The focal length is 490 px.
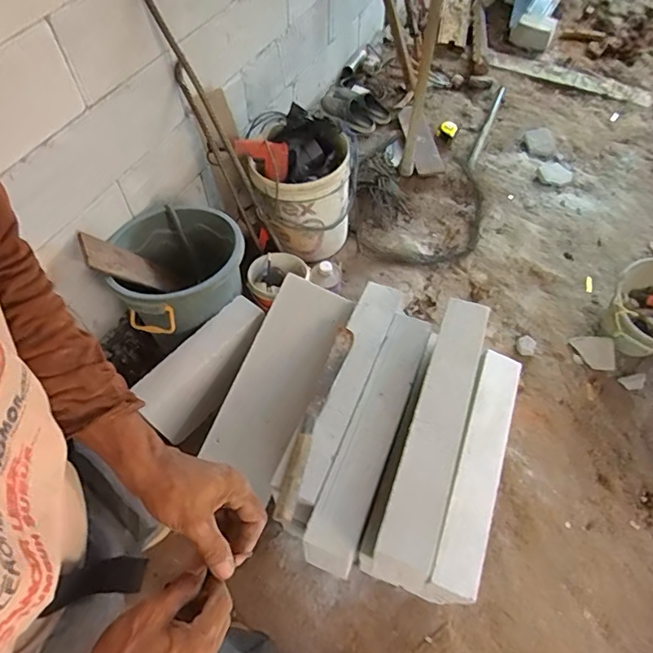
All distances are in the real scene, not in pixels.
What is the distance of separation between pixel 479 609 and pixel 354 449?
1.695 feet

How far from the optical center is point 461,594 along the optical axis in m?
0.988

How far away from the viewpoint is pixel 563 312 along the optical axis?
5.355 feet

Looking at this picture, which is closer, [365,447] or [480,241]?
[365,447]

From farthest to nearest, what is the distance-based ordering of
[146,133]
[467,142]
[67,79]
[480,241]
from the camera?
[467,142] → [480,241] → [146,133] → [67,79]

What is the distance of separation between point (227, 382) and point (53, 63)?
805 mm

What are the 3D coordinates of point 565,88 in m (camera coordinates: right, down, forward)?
(1.078, -1.074, 2.211)

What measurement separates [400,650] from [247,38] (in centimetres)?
170.5

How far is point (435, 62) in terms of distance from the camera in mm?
2248

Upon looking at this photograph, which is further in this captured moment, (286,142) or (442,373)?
(286,142)

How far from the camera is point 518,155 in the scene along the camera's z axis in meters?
2.009

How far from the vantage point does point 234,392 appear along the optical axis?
4.120 ft

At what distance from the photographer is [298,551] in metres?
1.203

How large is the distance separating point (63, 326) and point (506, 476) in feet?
4.051

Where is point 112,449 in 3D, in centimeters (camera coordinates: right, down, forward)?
(-18.1, 10.4, 41.5)

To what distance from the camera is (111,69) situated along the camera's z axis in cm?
111.5

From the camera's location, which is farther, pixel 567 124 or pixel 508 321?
pixel 567 124

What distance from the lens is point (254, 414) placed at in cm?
120.0

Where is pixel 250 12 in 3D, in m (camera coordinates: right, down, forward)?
(-0.229, -0.942, 1.471)

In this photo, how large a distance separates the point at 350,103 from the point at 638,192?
1.188m

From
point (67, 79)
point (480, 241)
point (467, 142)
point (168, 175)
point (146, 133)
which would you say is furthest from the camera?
point (467, 142)

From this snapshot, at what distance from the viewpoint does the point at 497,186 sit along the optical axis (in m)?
1.901

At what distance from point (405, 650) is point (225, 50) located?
1.649m
